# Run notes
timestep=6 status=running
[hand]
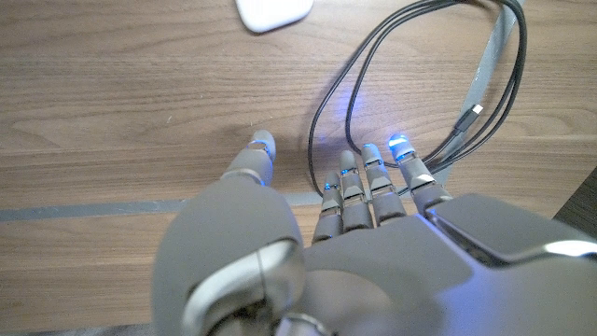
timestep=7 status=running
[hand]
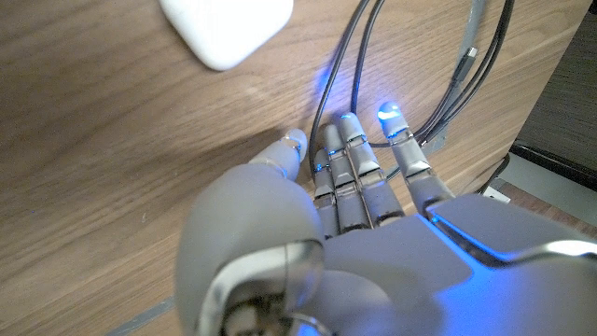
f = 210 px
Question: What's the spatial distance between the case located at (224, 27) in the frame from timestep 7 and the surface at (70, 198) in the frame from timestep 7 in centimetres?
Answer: 13.5 cm.

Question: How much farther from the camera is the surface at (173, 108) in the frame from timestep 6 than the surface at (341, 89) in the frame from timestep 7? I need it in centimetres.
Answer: 3.7 cm.

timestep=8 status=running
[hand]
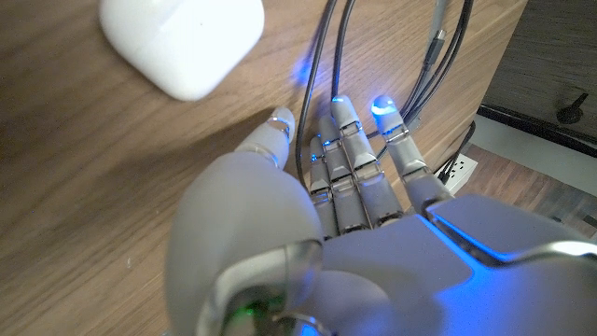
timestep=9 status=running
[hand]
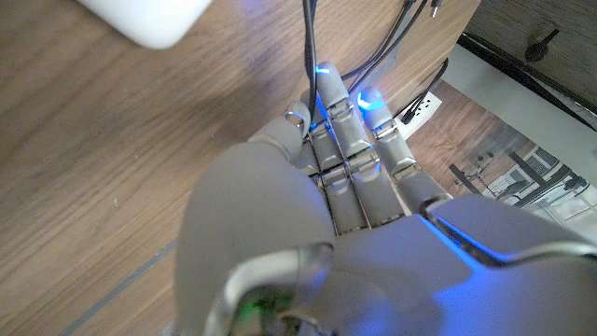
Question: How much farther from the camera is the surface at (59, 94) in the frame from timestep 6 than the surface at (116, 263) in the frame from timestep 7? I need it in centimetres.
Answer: 2.7 cm.

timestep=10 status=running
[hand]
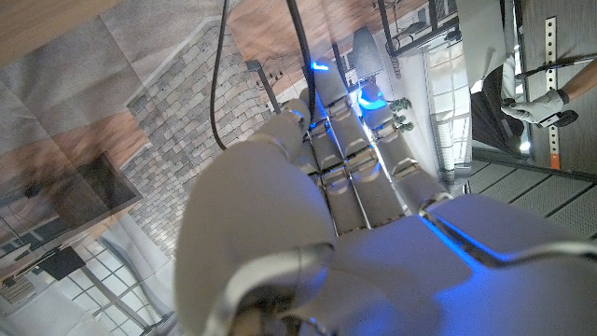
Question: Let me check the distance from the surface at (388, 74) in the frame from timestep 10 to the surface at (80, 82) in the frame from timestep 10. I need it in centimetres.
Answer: 74.2 cm.

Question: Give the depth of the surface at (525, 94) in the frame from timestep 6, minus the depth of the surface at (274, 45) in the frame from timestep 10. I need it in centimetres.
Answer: -28.5 cm.

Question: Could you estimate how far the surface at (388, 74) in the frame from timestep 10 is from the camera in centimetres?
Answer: 60.0 cm.

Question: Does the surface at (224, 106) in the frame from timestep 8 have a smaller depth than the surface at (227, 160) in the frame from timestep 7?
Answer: Yes.

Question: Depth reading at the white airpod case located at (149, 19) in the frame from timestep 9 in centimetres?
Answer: 8.6 cm.

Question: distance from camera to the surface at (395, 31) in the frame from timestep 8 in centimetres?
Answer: 17.4 cm.

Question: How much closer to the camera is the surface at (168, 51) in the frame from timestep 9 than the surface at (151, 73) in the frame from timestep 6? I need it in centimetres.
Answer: 7.9 cm.

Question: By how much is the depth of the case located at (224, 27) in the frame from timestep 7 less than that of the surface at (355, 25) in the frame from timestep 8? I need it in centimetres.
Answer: 4.4 cm.

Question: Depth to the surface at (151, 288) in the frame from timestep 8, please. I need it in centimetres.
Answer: 16.4 cm.

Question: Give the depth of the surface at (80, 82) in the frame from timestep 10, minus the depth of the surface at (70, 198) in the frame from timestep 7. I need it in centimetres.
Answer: 30.4 cm.

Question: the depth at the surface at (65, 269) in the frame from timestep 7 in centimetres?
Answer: 15.1 cm.

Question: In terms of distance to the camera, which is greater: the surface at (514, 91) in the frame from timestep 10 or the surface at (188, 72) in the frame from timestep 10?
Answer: The surface at (514, 91) in the frame from timestep 10.

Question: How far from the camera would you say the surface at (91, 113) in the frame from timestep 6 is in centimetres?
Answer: 20.4 cm.

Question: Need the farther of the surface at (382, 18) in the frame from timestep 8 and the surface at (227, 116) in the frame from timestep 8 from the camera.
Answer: The surface at (382, 18) in the frame from timestep 8.

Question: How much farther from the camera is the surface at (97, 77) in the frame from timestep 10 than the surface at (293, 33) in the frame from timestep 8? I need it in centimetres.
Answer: 31.1 cm.

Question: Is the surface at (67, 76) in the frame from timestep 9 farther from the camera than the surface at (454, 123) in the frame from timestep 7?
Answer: No.

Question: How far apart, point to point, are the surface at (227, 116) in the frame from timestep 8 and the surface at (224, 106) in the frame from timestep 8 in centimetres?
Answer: 0.6 cm.

